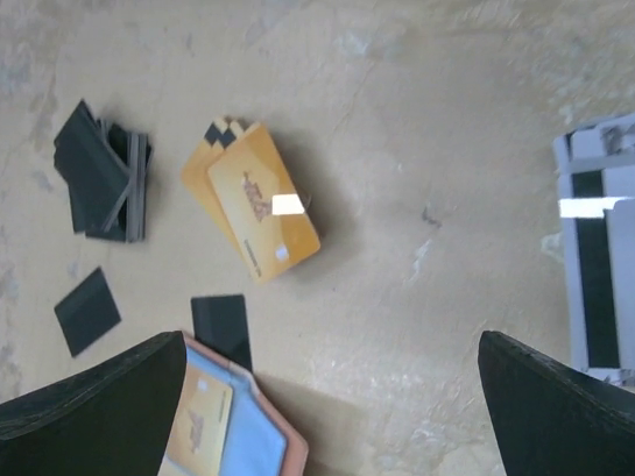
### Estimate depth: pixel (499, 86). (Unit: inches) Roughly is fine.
Approximately 10in.

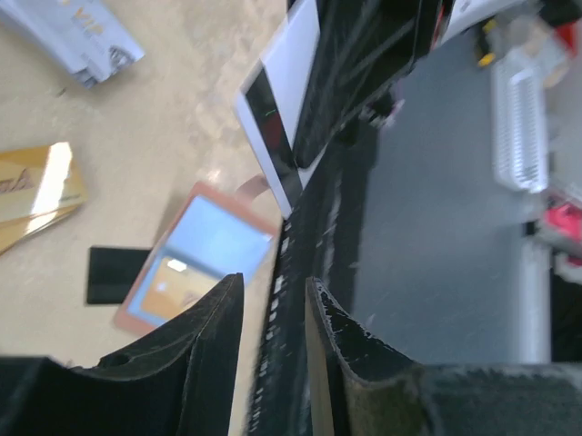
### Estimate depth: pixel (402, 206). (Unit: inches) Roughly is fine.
Approximately 23in.

